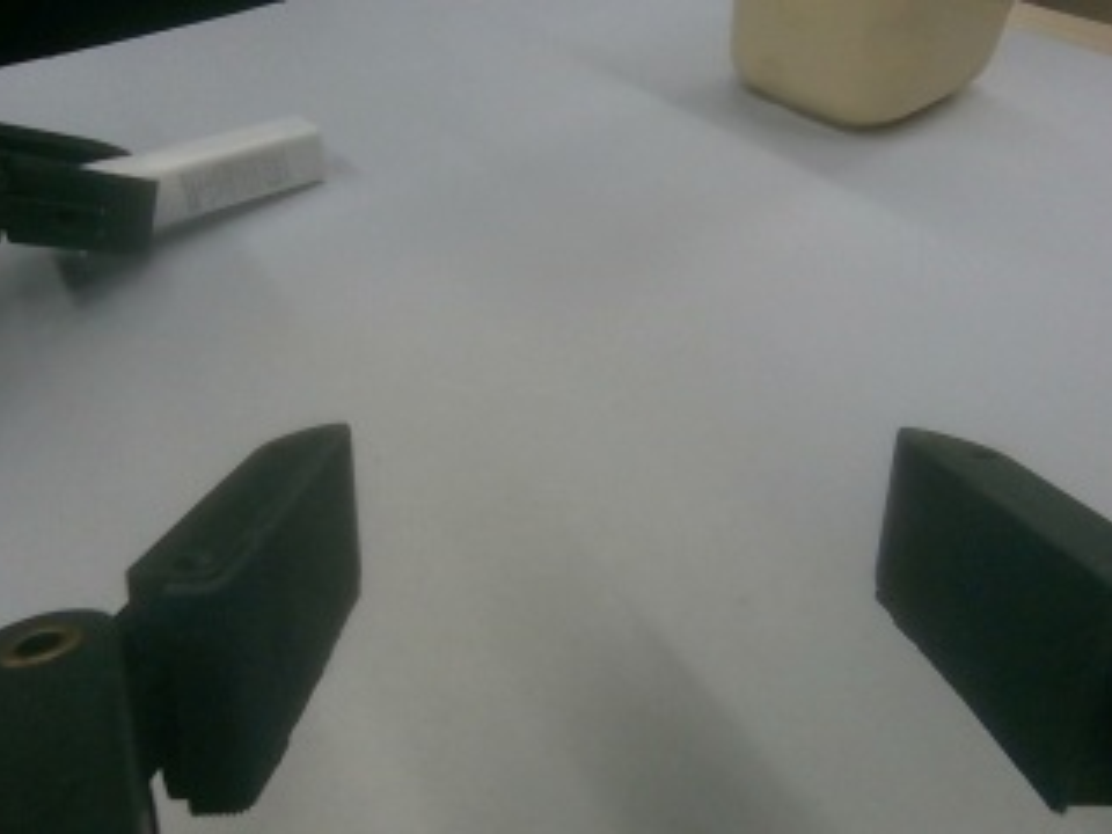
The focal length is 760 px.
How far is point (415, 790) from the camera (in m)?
0.13
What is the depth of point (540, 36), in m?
0.37
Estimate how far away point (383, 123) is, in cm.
31.6
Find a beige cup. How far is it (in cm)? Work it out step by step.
Location: (856, 60)
Edge pixels: (738, 64), (985, 64)
Span in the image = 985 - 738 = 247 px
Real span: about 9.2 cm
Distance from the camera = focal length * real span / span in the image = 760 * 9.2 / 247 = 28.3 cm
